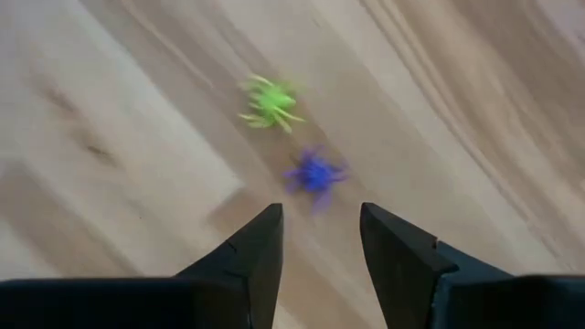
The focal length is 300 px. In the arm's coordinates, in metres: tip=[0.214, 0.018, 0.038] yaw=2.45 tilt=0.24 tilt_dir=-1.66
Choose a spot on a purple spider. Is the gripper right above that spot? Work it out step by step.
Purple spider: pixel (314, 174)
Spot straight below the gripper: (329, 184)
Error right in the picture ≈ -0.009 m
Error up in the picture ≈ 0.006 m
Picture right, in the arm's axes = (cos(yaw), sin(yaw)) = (cos(2.45), sin(2.45)) = (-0.770, 0.638)
Picture up, in the arm's axes = (-sin(yaw), cos(yaw)) = (-0.638, -0.770)
Move = error right * picture right + error up * picture up = -0.009 * (-0.770, 0.638) + 0.006 * (-0.638, -0.770) = (0.003, -0.010) m
New position = tip + move = (0.214, 0.018) + (0.003, -0.010) = (0.217, 0.008) m
Length of the move = sqrt(0.003^2 + (-0.010)^2) = 0.010 m
Lined up (within 0.02 m)? 0.010 < 0.02, so yes
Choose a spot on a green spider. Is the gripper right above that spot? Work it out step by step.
Green spider: pixel (270, 100)
Spot straight below the gripper: (329, 184)
Error right in the picture ≈ -0.032 m
Error up in the picture ≈ 0.044 m
Picture right, in the arm's axes = (cos(yaw), sin(yaw)) = (cos(2.45), sin(2.45)) = (-0.770, 0.638)
Picture up, in the arm's axes = (-sin(yaw), cos(yaw)) = (-0.638, -0.770)
Move = error right * picture right + error up * picture up = -0.032 * (-0.770, 0.638) + 0.044 * (-0.638, -0.770) = (-0.003, -0.054) m
New position = tip + move = (0.214, 0.018) + (-0.003, -0.054) = (0.211, -0.036) m
Length of the move = sqrt((-0.003)^2 + (-0.054)^2) = 0.054 m
Lined up (within 0.02 m)? 0.054 >= 0.02, so no
